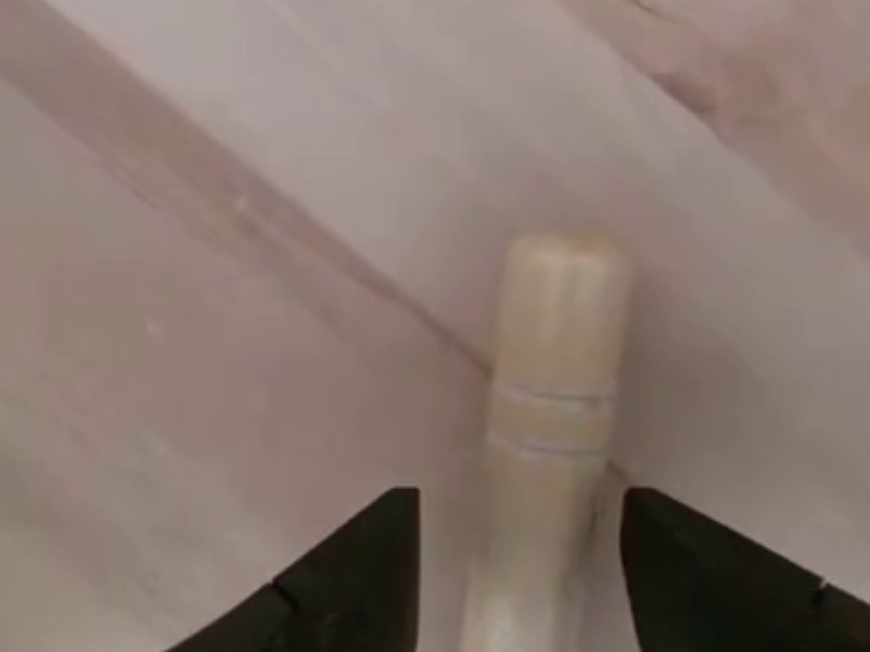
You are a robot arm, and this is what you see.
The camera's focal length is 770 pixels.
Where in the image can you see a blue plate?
Not in view.
Where in the image can you see a handle?
column 517, row 520
